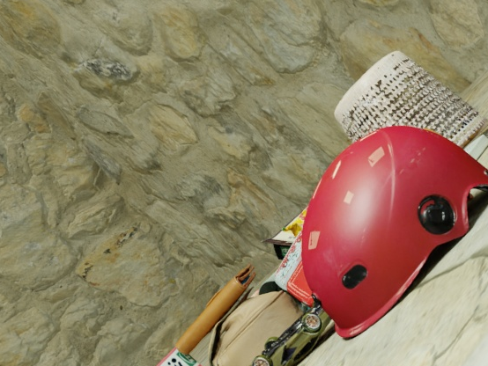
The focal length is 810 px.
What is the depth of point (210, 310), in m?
1.115
